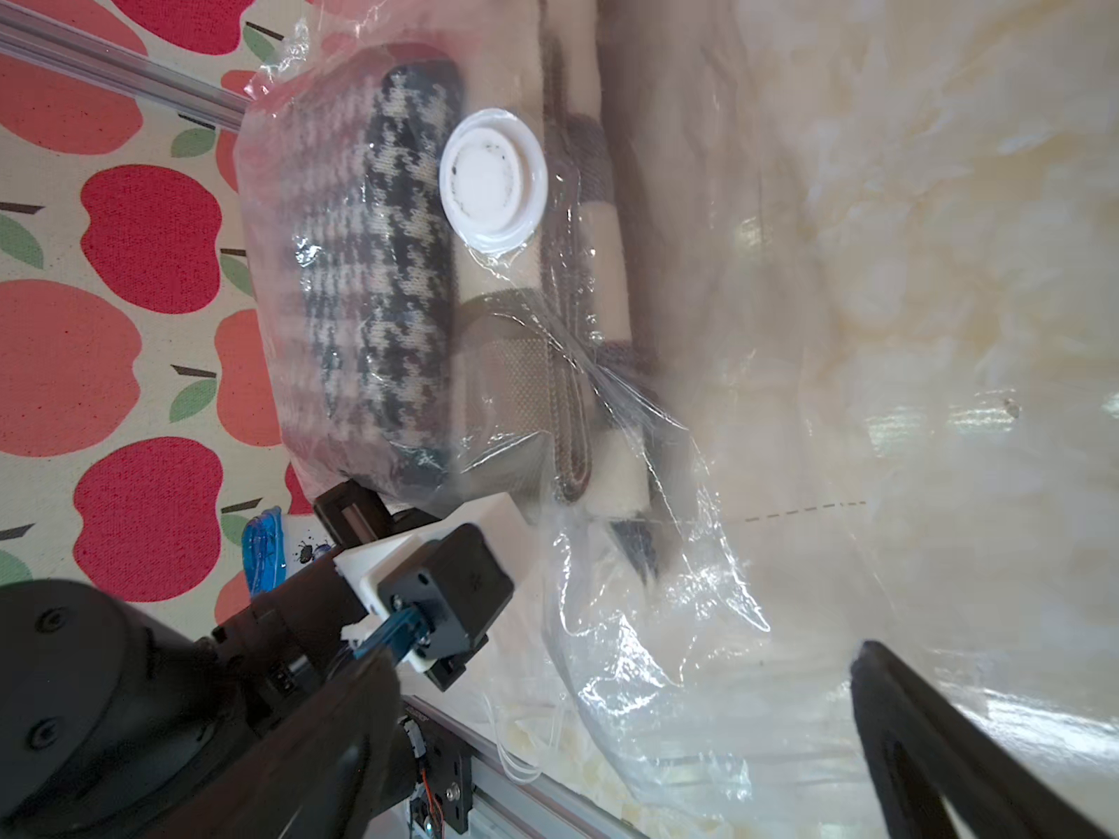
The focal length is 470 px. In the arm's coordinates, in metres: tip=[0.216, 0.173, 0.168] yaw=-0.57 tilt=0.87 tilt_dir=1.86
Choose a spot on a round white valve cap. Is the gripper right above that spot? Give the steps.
Round white valve cap: at (492, 167)
Spot straight below the gripper: (854, 550)
Offset right in the image ≈ -0.098 m
Offset up in the image ≈ 0.149 m
Image right, in the arm's axes = (cos(yaw), sin(yaw)) = (cos(-0.57), sin(-0.57)) = (0.842, -0.540)
Image up, in the arm's axes = (-sin(yaw), cos(yaw)) = (0.540, 0.842)
Move = offset right × image right + offset up × image up = -0.098 × (0.842, -0.540) + 0.149 × (0.540, 0.842) = (-0.002, 0.178) m
New position = tip + move = (0.216, 0.173) + (-0.002, 0.178) = (0.214, 0.351) m
Length of the move = √((-0.002)² + 0.178²) = 0.178 m
Lined up (within 0.02 m)? 0.178 ≥ 0.02, so no
